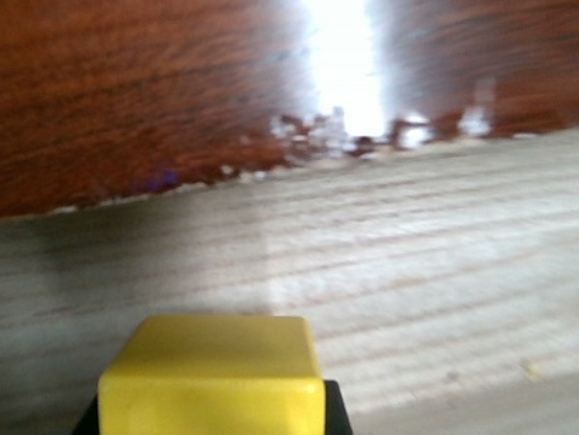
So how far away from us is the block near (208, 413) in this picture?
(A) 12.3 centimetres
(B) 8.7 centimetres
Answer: (A)
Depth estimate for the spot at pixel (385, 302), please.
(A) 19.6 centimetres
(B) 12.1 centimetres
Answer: (A)
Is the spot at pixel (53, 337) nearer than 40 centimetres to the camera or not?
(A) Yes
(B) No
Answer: (A)
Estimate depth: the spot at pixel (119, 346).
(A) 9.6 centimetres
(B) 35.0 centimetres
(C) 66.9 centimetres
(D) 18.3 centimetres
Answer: (D)
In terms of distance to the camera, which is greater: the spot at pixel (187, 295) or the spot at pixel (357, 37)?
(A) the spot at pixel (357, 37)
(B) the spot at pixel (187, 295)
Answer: (B)
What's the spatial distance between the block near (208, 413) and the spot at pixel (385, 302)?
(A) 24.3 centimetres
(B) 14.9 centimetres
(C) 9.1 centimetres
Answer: (C)
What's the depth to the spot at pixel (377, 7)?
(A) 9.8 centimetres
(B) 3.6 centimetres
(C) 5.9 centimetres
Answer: (A)
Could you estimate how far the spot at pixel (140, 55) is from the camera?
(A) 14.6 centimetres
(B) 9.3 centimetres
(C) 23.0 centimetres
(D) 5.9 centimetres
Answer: (B)
